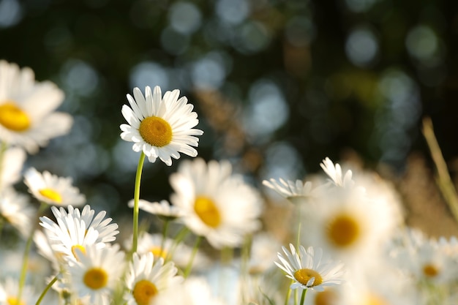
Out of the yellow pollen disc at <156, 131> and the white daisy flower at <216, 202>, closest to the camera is the yellow pollen disc.
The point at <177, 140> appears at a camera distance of 43.4 centimeters.
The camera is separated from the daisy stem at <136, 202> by 38.9 centimeters.
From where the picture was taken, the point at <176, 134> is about 43.6 centimeters away.
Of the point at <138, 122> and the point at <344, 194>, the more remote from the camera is the point at <138, 122>.
